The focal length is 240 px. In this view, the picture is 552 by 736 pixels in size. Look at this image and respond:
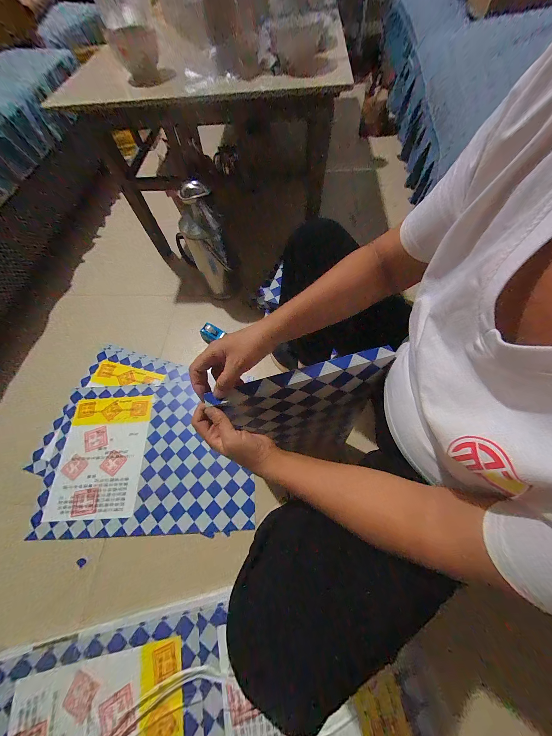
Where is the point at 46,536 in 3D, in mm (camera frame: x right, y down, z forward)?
(-648, 475, 666)

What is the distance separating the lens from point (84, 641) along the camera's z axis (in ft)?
1.816

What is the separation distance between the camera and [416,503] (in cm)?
25.7

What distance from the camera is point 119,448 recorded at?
760 mm

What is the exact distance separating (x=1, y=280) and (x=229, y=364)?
123.1 centimetres

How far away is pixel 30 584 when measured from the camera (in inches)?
24.24

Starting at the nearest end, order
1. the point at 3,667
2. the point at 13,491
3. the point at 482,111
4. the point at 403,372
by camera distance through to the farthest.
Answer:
the point at 403,372, the point at 3,667, the point at 13,491, the point at 482,111

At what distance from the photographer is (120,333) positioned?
102.0 cm

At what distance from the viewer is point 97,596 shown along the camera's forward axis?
1.957 feet

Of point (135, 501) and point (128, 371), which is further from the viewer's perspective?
point (128, 371)

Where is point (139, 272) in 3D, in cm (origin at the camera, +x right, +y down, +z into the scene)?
(-62.3, -43.5, 107.7)

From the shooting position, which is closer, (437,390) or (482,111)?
(437,390)

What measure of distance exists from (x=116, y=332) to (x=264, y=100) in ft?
3.078

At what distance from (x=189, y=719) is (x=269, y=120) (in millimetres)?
1398

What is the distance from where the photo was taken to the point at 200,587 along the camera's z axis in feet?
1.939

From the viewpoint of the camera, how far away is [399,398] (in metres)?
0.367

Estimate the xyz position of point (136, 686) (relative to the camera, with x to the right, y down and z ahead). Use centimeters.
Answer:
(-30.6, 70.0, 51.8)

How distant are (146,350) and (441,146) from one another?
1.482 meters

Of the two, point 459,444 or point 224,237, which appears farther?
point 224,237

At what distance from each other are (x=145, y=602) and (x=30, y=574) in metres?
0.337

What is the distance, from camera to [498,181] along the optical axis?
181 mm

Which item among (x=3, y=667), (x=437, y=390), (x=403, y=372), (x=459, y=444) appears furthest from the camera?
(x=3, y=667)

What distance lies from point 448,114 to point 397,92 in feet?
1.501
